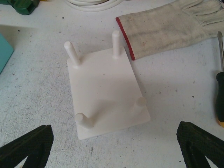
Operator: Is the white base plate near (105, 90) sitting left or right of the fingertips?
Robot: left
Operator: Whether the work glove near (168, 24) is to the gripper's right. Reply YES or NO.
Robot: YES
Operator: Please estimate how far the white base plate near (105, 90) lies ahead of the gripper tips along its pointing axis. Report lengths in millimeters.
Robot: 139 millimeters
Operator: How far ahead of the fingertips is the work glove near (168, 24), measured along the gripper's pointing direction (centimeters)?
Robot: 25.9 centimeters
